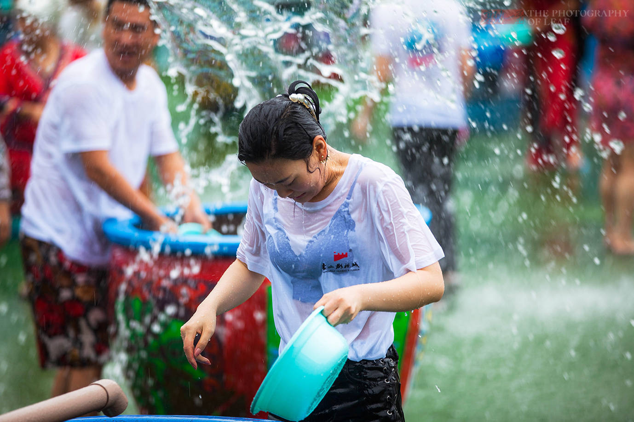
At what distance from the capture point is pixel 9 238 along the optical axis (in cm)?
1027

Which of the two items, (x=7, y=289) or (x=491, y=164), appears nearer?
(x=7, y=289)

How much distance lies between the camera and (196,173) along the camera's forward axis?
47.1 ft

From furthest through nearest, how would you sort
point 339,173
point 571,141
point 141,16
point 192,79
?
1. point 571,141
2. point 192,79
3. point 141,16
4. point 339,173

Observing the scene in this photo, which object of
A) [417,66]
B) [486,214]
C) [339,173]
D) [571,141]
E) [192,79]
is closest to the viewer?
[339,173]

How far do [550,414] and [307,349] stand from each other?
3.10 metres

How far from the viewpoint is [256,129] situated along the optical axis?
2764 mm

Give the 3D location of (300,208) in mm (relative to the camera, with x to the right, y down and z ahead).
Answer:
(-38, -6, 3092)

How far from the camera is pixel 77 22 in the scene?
34.9ft

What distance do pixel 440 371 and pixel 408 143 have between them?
1.86 m

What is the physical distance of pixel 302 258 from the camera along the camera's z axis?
3.05 meters

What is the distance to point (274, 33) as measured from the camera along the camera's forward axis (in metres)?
5.80

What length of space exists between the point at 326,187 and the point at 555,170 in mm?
12294

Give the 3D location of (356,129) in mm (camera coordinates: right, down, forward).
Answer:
(397, -815, 13352)

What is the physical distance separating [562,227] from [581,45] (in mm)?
6436

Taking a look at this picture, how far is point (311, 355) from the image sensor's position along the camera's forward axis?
2.55 m

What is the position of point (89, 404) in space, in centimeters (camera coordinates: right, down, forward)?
(-51, 44, 303)

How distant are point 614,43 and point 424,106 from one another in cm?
260

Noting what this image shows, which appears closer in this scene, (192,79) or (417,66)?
(192,79)

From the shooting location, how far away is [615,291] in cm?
809

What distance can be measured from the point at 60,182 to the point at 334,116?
31.0 feet

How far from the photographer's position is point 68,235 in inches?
202

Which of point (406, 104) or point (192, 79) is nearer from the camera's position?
point (192, 79)
